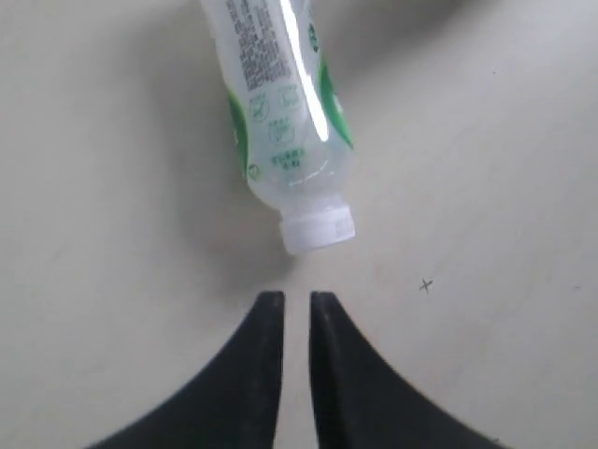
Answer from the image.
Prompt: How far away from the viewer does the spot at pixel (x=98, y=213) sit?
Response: The spot at pixel (x=98, y=213) sits about 28.7 centimeters away.

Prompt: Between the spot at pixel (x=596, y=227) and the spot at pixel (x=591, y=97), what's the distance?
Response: It's about 9.0 centimeters.

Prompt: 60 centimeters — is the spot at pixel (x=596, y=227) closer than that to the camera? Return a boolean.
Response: true

